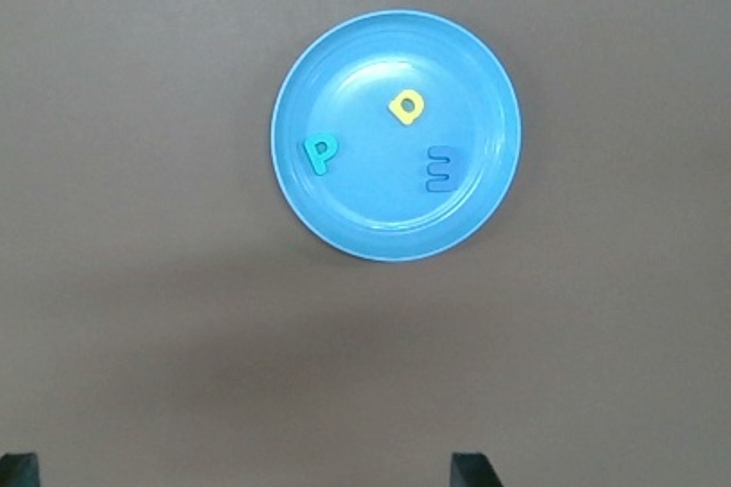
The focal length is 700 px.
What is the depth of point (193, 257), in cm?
58.0
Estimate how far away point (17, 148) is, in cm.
56.1
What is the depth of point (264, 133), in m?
0.567
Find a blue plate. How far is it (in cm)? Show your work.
Pixel: (396, 130)
Edges: (396, 11), (396, 259)
Apparent span = 259 - 11 = 248 px
Physical span ≈ 19.6 cm
Distance = focal length * physical span / apparent span = 700 * 19.6 / 248 = 55.3 cm
